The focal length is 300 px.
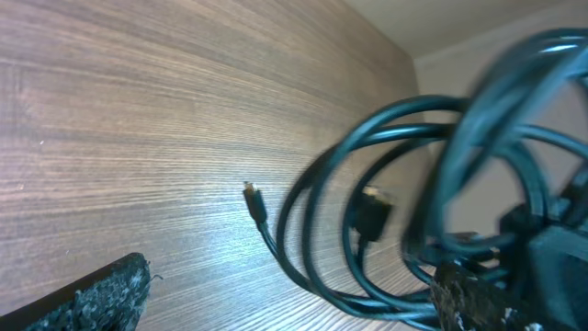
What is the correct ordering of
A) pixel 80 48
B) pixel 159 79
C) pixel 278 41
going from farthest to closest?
pixel 278 41
pixel 159 79
pixel 80 48

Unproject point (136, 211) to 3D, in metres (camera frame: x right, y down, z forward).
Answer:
(-0.131, 0.037, 0.246)

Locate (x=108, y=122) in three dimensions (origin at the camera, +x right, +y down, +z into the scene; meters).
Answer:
(-0.151, -0.035, 0.241)

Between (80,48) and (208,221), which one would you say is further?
(208,221)

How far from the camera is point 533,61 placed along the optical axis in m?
0.11

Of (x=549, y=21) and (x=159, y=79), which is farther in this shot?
(x=549, y=21)

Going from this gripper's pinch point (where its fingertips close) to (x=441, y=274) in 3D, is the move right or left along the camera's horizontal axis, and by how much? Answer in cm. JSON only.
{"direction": "right", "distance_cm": 4.6}

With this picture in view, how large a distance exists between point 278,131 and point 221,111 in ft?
0.30

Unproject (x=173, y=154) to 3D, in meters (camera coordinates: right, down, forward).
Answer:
(-0.114, -0.011, 0.278)

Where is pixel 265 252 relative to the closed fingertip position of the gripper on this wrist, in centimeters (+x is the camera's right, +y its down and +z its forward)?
(-3.2, 6.6, 24.9)

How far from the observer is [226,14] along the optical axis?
0.36m

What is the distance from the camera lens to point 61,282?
20.1 cm

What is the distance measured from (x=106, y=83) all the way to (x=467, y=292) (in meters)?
0.28

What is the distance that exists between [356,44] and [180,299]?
0.57 meters

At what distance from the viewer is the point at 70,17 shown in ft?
0.76

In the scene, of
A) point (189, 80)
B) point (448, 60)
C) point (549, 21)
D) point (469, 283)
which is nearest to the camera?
point (469, 283)

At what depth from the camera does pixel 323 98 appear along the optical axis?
0.49 m

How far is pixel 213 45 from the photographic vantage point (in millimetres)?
337

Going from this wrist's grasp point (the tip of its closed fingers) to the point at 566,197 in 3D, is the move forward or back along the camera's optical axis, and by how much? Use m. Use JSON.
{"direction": "forward", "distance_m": 0.042}

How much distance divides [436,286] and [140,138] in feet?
0.82

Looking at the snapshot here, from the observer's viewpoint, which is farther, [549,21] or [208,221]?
[549,21]

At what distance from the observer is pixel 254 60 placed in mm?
382

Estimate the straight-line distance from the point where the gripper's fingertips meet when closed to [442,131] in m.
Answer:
0.09

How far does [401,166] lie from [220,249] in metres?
0.53

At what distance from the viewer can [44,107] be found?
0.21 metres

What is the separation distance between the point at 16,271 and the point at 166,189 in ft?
0.36

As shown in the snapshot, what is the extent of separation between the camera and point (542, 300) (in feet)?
0.44
